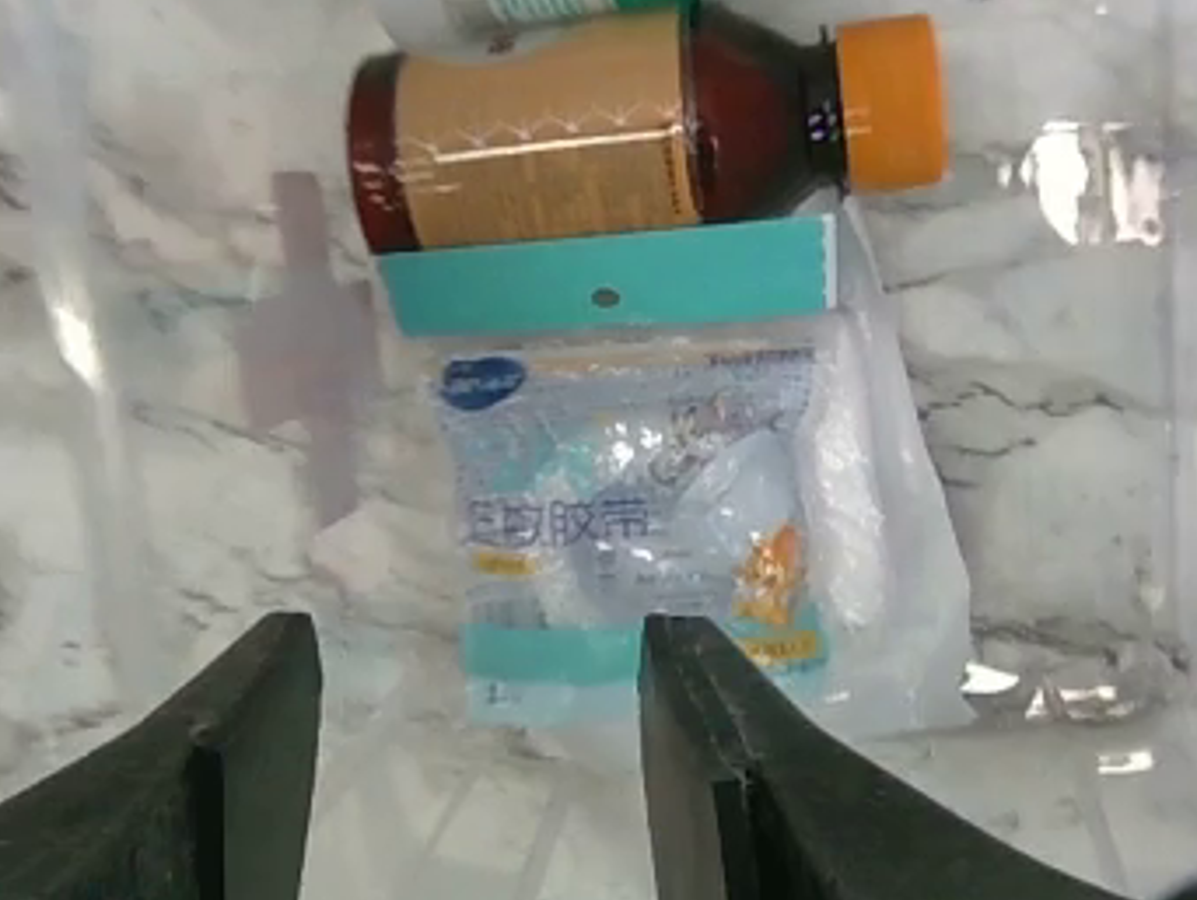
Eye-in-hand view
Is the strip of image to the left of the orange cap at (890, 57) narrower than the strip to its right?
[A] no
[B] yes
A
If someone looks at a mirrored copy of this photo, which side, right or left, should they search for the orange cap at (890, 57)?
[A] right
[B] left
B
